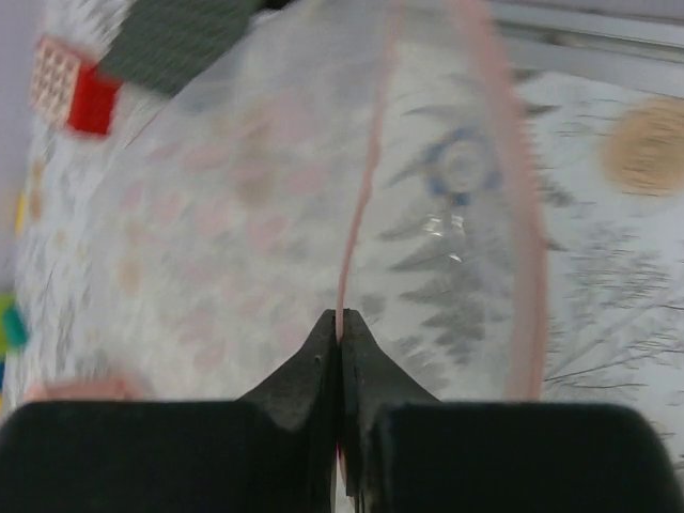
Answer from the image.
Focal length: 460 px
The point at (488,210) sits 237mm from the camera.
The point at (422,369) sits 263mm from the camera.
The point at (659,213) sits 195mm from the camera.
The point at (445,182) sits 250mm from the camera.
The point at (528,247) sits 227mm from the camera.
The point at (11,189) sits 564mm from the camera.
The estimated distance from the point at (445,182) to the point at (528,247) is 56mm.
distance from the point at (659,213) to the point at (11,189) is roughly 658mm
